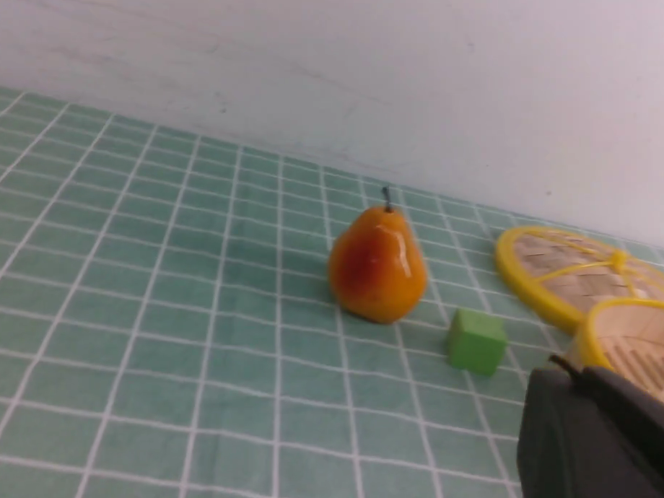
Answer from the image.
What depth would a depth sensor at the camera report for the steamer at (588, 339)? 18.3 inches
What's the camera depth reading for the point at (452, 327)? 20.3 inches
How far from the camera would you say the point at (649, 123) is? 31.2 inches
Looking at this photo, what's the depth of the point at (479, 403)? 18.5 inches
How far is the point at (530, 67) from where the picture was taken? 29.6 inches
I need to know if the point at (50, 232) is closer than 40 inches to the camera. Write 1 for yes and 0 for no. 1
